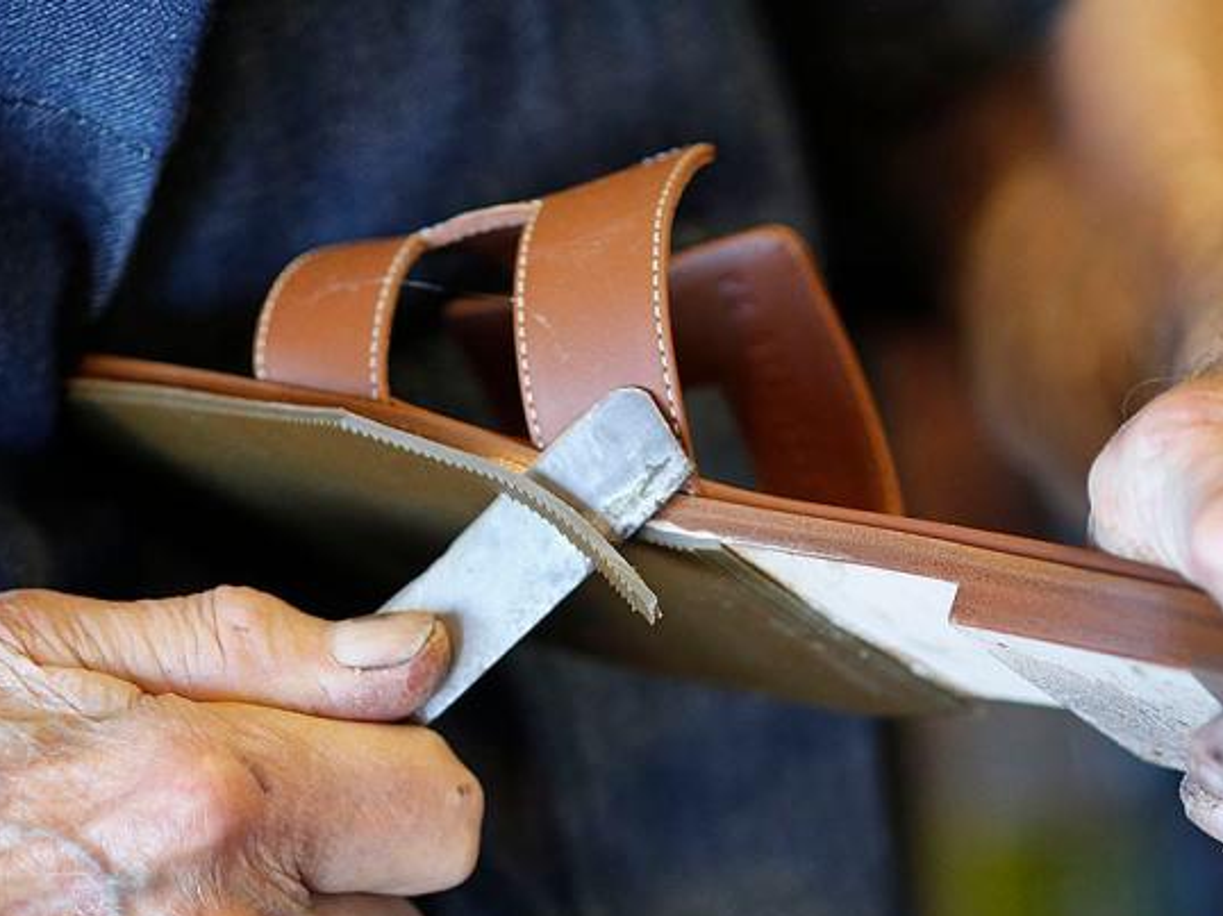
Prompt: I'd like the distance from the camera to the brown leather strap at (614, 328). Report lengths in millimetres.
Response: About 464 mm

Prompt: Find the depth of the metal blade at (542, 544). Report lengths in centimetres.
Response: About 45.8 cm

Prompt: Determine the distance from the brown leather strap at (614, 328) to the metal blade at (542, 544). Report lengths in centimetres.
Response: About 3.6 cm

